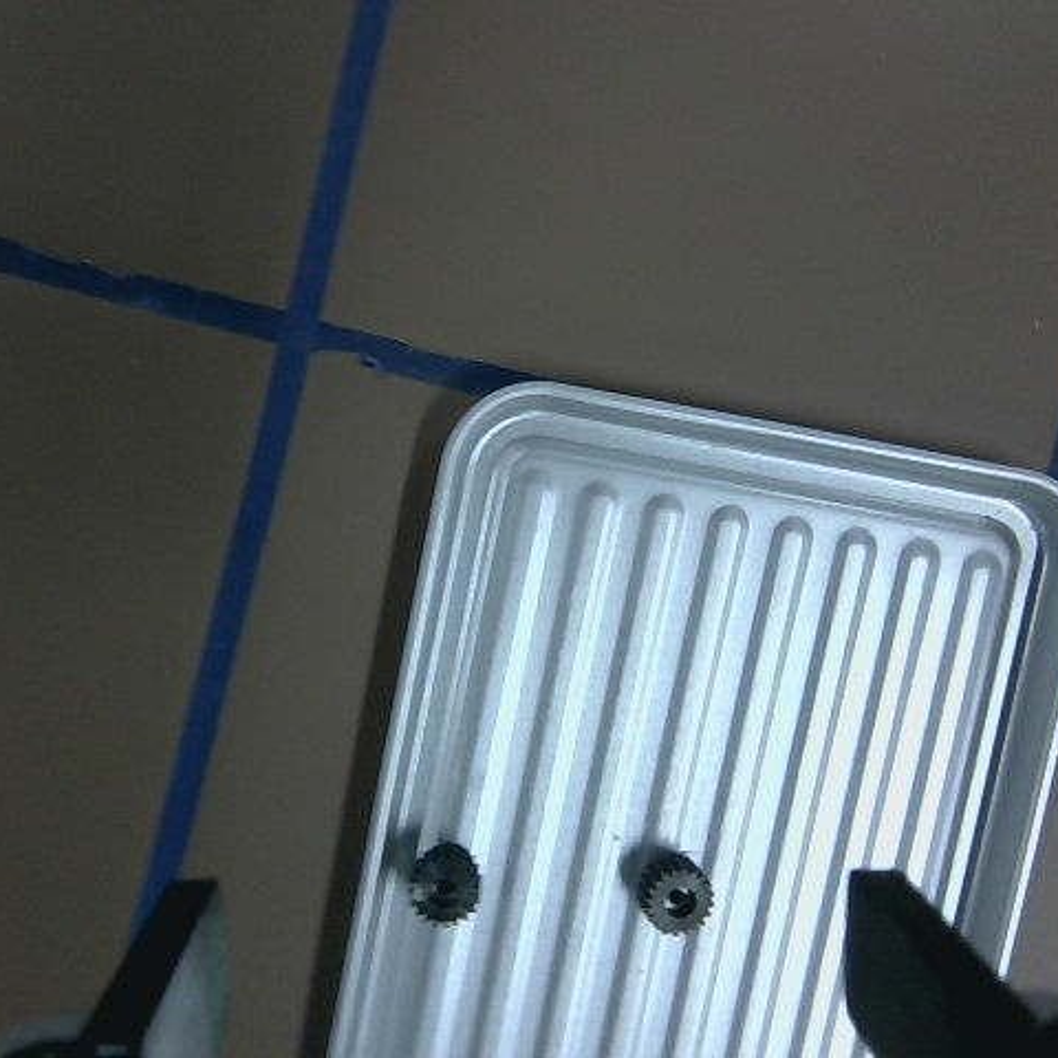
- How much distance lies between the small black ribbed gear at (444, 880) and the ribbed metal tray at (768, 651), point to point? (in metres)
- 0.120 m
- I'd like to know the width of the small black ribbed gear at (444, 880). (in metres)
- 0.021 m
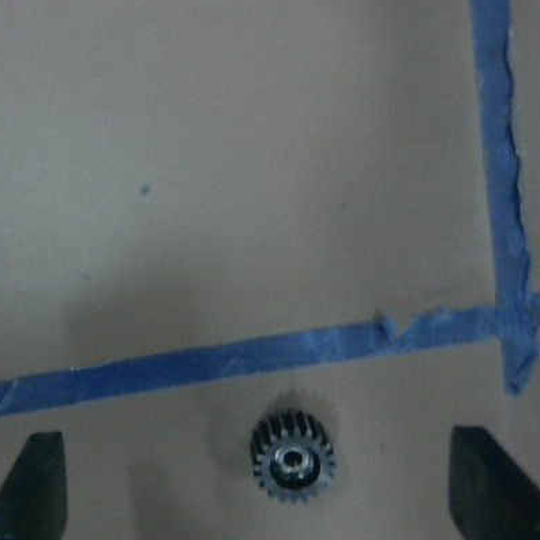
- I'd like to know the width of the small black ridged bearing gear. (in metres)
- 0.021 m
